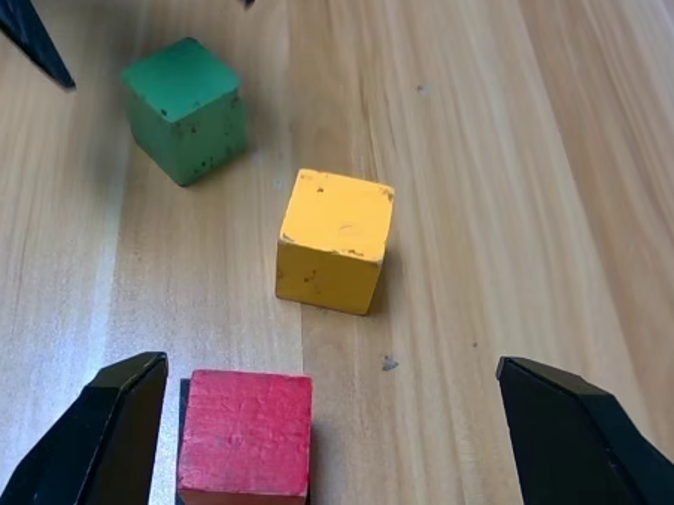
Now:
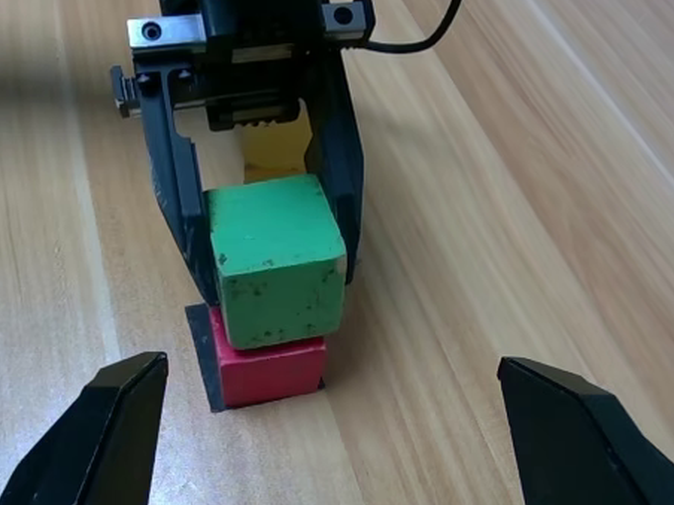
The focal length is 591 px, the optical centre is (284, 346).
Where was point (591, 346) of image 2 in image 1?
out of view
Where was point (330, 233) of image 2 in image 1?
moved
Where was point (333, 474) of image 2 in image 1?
out of view
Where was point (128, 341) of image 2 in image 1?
hidden
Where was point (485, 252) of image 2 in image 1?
hidden
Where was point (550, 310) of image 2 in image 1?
hidden
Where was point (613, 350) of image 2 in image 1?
out of view
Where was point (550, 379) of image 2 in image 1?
on the gripper
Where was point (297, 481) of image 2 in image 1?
out of view
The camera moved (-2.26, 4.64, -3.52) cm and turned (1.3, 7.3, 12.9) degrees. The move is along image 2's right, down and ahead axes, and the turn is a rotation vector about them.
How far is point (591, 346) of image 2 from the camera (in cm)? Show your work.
In image 1: out of view, so can't triangulate
Depth ≈ 25.8 cm
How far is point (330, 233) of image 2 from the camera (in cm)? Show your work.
In image 1: it moved, so can't triangulate
Depth ≈ 19.5 cm
